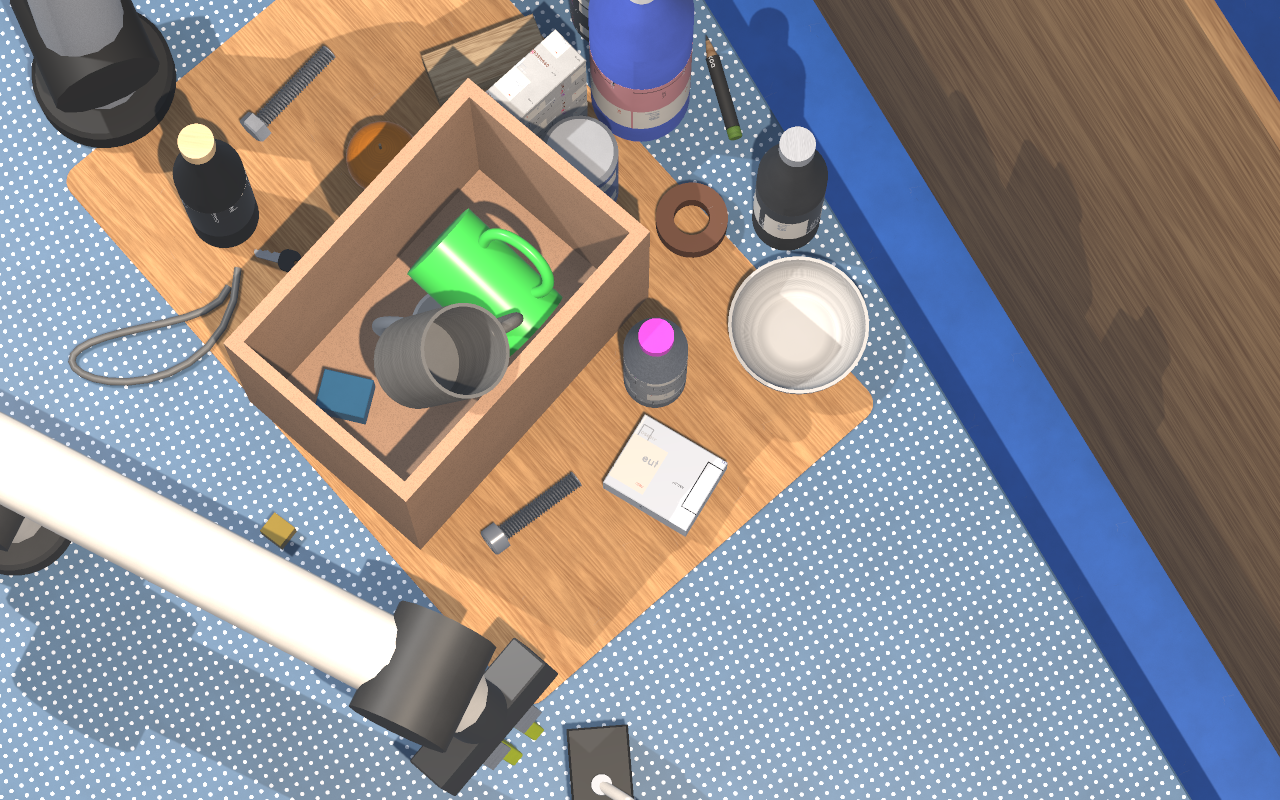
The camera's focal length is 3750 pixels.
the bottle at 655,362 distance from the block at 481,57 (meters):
0.4
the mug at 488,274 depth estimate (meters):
3.1
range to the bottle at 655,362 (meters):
3.1
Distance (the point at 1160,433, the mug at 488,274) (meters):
0.8
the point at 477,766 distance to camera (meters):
3.0
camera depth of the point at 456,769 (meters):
3.0
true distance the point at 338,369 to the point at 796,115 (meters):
0.9
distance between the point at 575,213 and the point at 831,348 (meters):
0.3
